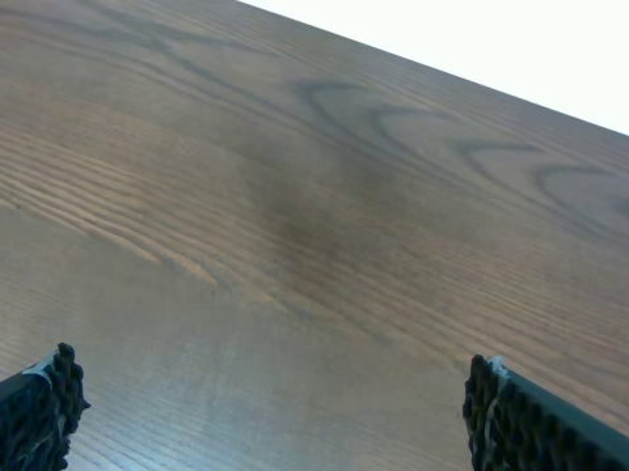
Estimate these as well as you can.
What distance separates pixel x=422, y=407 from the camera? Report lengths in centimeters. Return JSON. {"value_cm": 40.4}
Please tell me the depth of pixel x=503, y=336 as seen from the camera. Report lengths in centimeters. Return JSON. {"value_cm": 44.1}
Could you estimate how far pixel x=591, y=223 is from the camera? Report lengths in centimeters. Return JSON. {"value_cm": 50.5}
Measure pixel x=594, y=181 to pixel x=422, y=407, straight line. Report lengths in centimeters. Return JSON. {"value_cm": 34.1}
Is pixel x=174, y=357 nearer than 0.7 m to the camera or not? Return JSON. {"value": true}
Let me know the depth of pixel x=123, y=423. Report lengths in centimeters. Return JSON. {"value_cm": 35.6}
